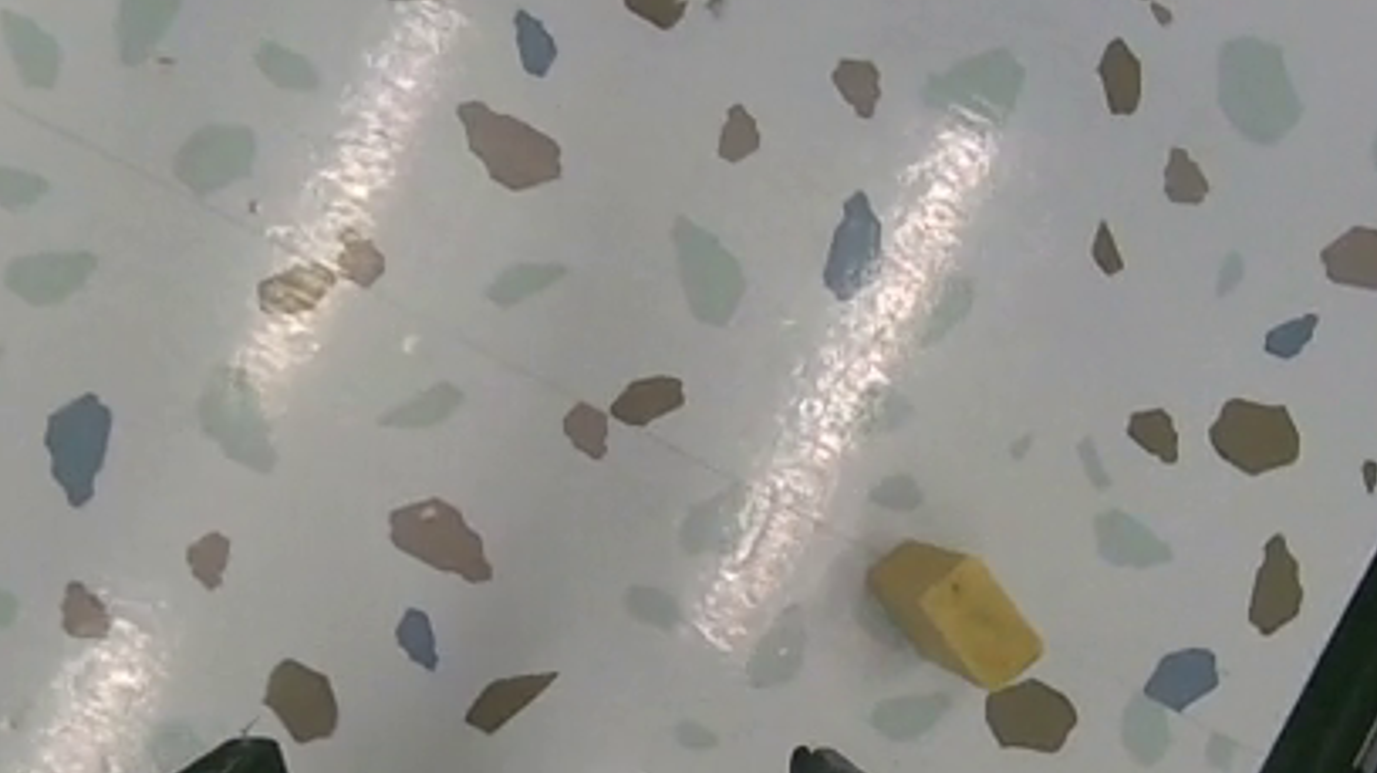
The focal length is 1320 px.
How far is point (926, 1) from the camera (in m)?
0.243
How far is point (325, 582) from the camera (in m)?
0.242
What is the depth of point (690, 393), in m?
0.245
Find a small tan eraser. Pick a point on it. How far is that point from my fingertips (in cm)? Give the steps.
Where the fingertips would meet: at (532, 768), depth ≈ 14.8 cm
Small tan eraser: at (946, 605), depth ≈ 22.1 cm
Forward = object depth - fingertip depth = 22.1 - 14.8 = 7.3 cm
Right of the fingertips ≈ 6.6 cm
Down from the fingertips ≈ -1.5 cm
Total distance = sqrt(forward^2 + right^2 + down^2) = sqrt(7.3^2 + 6.6^2 + (-1.5)^2) = 10.0 cm
